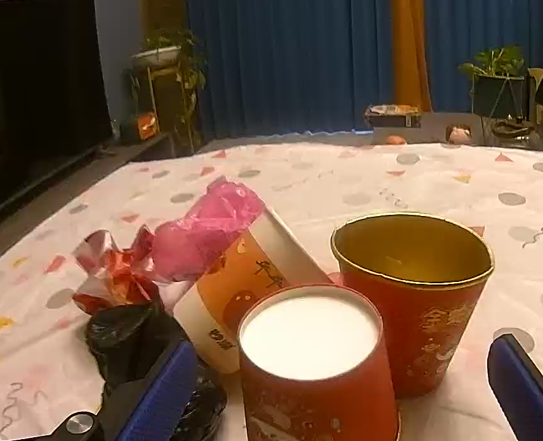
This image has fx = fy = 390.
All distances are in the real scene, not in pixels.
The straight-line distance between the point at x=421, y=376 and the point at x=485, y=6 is 322.8 cm.
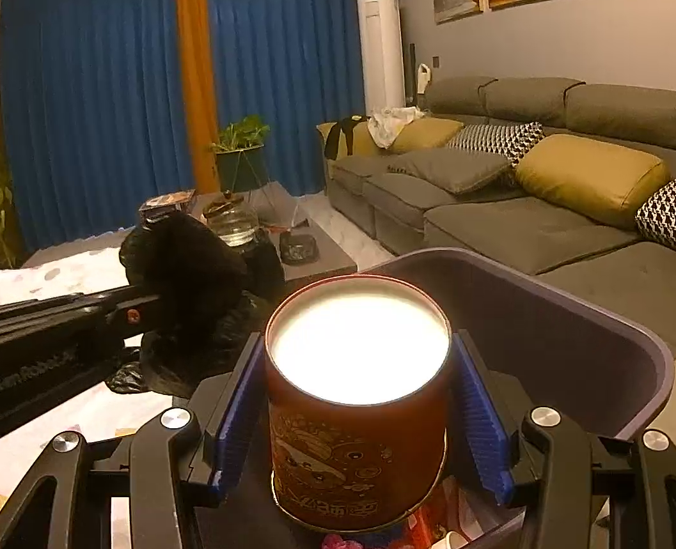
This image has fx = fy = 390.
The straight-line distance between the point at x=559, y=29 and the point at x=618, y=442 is 222.1 cm.
